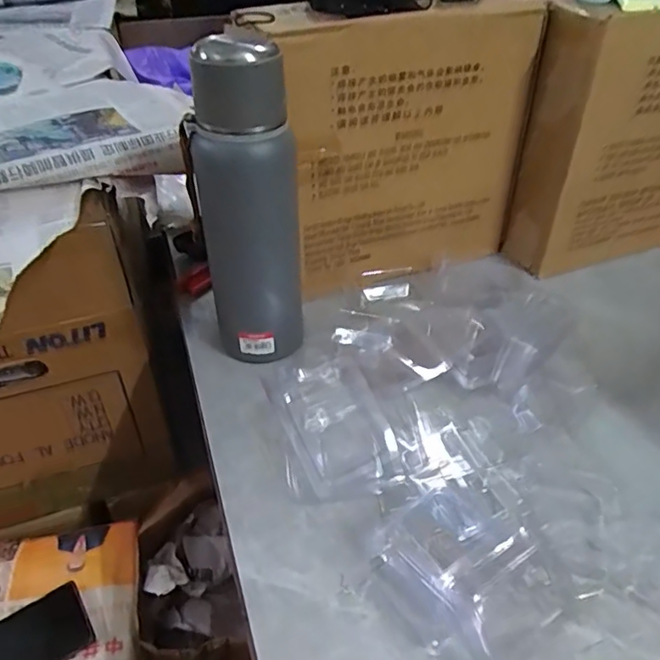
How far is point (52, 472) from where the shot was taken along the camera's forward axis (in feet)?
2.47

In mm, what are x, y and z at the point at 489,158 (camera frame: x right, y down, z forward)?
(173, -187, 613)

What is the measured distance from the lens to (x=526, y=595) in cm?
37.0

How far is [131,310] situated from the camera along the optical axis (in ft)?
2.15

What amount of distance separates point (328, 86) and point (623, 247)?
42.4cm

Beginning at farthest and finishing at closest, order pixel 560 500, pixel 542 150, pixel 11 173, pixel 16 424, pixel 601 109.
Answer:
pixel 16 424 → pixel 542 150 → pixel 601 109 → pixel 11 173 → pixel 560 500

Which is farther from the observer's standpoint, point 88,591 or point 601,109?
point 88,591

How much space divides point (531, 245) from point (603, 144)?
0.424ft

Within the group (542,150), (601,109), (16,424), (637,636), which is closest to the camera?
(637,636)

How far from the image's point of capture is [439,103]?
0.55m

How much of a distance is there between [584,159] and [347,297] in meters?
0.29

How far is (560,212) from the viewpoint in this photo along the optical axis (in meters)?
0.61

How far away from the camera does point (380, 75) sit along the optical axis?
513mm

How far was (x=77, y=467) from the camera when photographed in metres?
0.76

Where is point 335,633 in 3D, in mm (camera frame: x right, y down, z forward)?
(4, 192, 356)

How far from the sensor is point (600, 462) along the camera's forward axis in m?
0.45

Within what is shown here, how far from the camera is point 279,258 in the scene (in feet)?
1.65

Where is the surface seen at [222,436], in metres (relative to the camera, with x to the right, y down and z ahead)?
(-0.090, 0.089, 0.473)

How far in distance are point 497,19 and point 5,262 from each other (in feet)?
1.58

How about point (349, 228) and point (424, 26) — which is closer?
point (424, 26)

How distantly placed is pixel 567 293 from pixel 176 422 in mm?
512

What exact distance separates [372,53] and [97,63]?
582 mm

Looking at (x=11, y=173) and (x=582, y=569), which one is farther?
(x=11, y=173)
